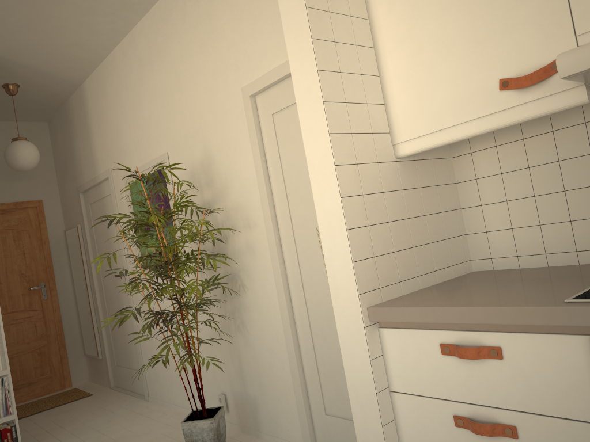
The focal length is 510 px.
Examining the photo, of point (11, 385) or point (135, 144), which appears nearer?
point (11, 385)

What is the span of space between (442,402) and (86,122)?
434 centimetres

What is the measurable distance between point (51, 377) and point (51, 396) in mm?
254

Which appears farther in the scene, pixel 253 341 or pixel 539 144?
pixel 253 341

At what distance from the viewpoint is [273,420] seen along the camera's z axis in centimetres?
297

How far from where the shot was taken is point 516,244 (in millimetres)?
1741

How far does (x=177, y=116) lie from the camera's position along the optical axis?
3.43 metres

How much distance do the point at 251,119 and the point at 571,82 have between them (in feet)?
5.93

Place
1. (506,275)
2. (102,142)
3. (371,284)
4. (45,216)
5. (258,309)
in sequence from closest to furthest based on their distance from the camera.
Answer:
(371,284)
(506,275)
(258,309)
(102,142)
(45,216)

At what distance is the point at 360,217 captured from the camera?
1537 millimetres

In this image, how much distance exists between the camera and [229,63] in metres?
2.91

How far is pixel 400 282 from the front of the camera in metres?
1.61

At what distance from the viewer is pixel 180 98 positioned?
3372mm

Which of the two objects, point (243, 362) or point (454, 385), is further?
point (243, 362)

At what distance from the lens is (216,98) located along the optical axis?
3.04m

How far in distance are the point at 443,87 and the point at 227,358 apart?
2364 mm

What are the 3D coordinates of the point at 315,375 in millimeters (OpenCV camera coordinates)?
(107, 832, 2683)

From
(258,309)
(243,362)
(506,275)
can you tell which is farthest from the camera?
(243,362)

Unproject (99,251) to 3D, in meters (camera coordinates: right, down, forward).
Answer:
(-1.90, 0.33, 4.97)

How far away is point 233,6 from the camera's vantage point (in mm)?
2817

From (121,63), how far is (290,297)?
2456mm

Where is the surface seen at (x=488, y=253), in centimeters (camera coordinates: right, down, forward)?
(69, 13, 182)

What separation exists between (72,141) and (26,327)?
1.99 m
